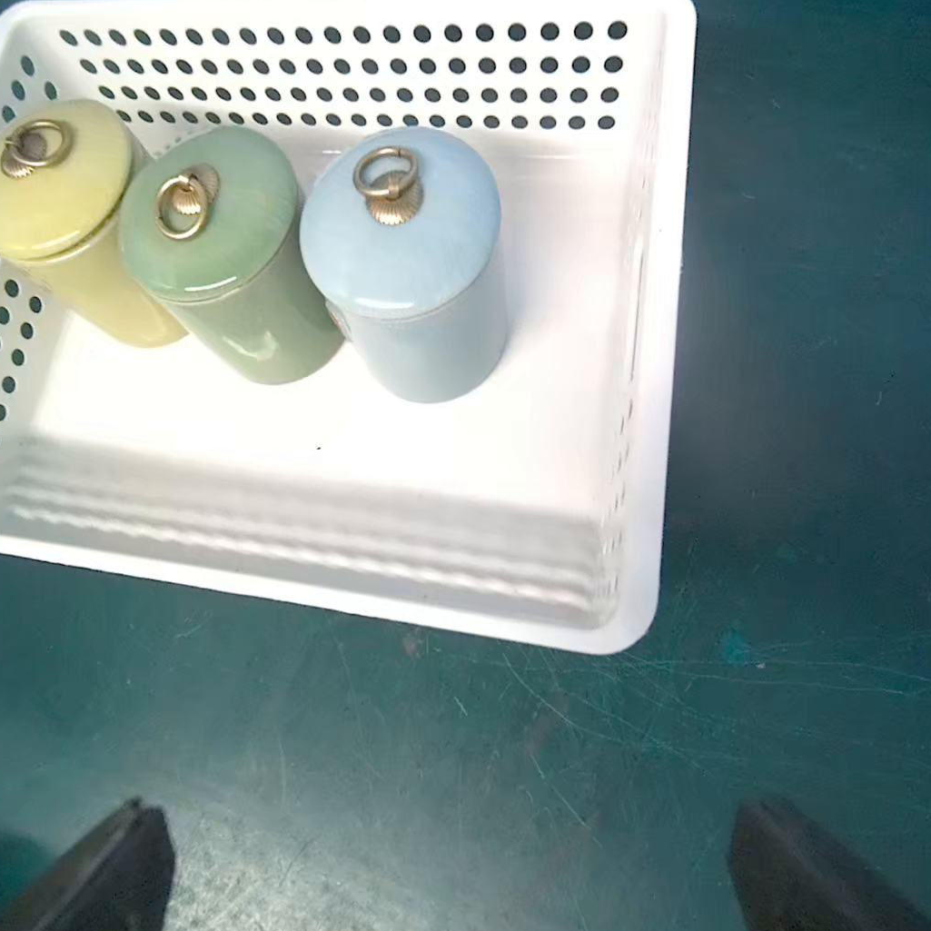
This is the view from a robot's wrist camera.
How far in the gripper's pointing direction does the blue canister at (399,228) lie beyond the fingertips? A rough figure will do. 19 centimeters.
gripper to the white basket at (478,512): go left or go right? Right.
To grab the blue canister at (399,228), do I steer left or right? Left.
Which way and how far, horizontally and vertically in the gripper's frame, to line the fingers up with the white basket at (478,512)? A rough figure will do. Right 2 centimeters, then down 5 centimeters.
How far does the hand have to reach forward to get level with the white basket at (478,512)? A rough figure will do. 20 centimeters.
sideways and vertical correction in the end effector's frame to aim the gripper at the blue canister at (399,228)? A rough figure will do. Left 2 centimeters, then up 7 centimeters.
